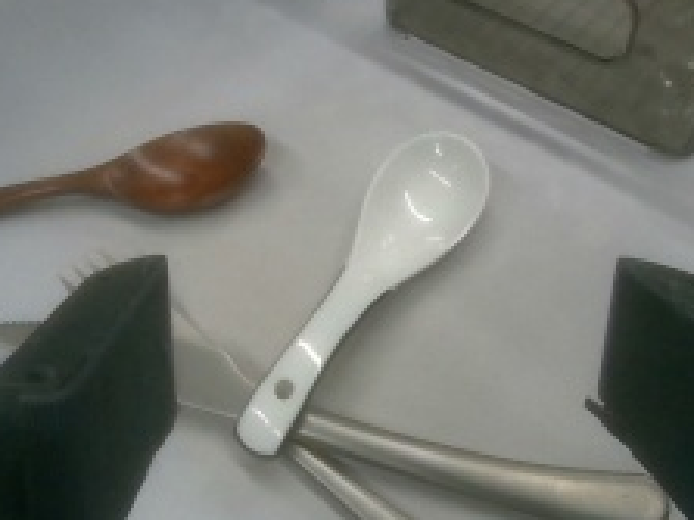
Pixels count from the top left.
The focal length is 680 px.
Distance from the knife located at (477, 481) to the spot at pixel (266, 415), in inches? 2.6 inches.
The spot at pixel (250, 182) closer than the knife located at (477, 481)? No.
If I'm looking through this camera, how far away is the spot at pixel (661, 244), in inches? 9.6 inches.
What's the distance from my viewpoint to the spot at pixel (477, 372), in inches? 8.8 inches.
From this vantage point, how far off is the spot at pixel (340, 337), in inches? 8.4 inches.
